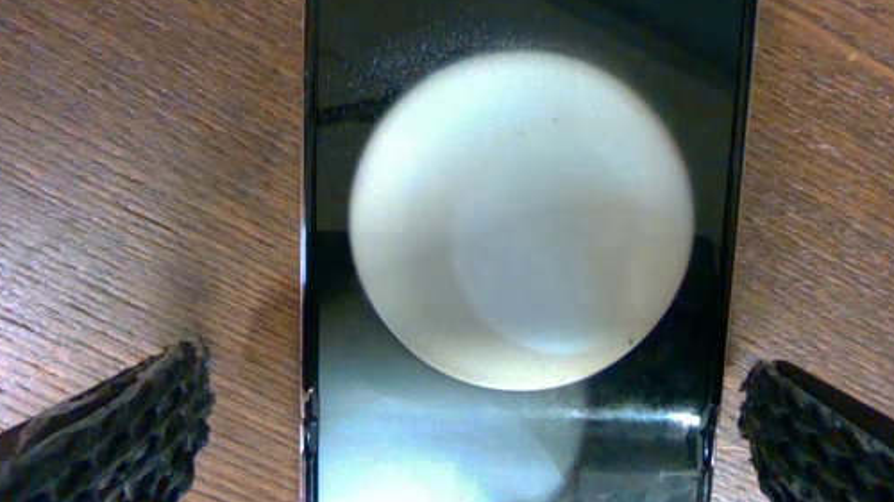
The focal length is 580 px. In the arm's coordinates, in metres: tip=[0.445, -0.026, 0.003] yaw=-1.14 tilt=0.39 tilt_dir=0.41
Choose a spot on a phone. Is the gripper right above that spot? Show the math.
Phone: at (530, 49)
Going straight down, the gripper lands at: (484, 367)
Error right in the picture ≈ 0.007 m
Error up in the picture ≈ 0.056 m
Picture right, in the arm's axes = (cos(yaw), sin(yaw)) = (cos(-1.14), sin(-1.14)) = (0.418, -0.909)
Picture up, in the arm's axes = (-sin(yaw), cos(yaw)) = (0.909, 0.418)
Move = error right * picture right + error up * picture up = 0.007 * (0.418, -0.909) + 0.056 * (0.909, 0.418) = (0.054, 0.017) m
New position = tip + move = (0.445, -0.026) + (0.054, 0.017) = (0.499, -0.009) m
Length of the move = sqrt(0.054^2 + 0.017^2) = 0.057 m
Lined up (within 0.02 m)? 0.057 >= 0.02, so no
